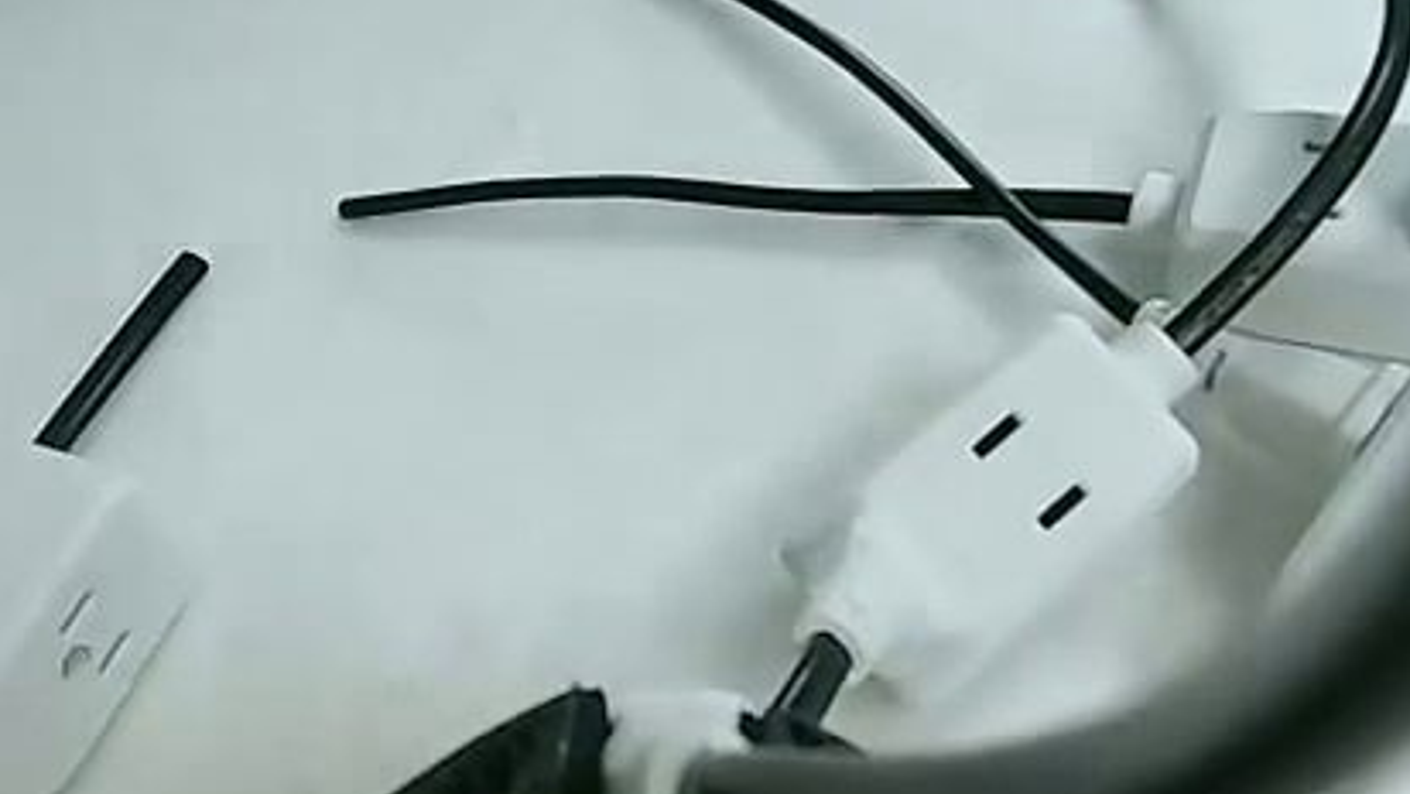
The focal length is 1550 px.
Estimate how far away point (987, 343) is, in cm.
23.4
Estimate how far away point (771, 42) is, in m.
0.270
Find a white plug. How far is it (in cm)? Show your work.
Pixel: (1031, 480)
Endpoints: (931, 427), (1074, 584)
Span in the image = √((1074 − 931)² + (584 − 427)²) = 212 px
Actual span ≈ 2.7 cm
Depth = focal length × actual span ÷ span in the image = 1550 × 2.7 ÷ 212 = 19.7 cm
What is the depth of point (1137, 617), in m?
0.210
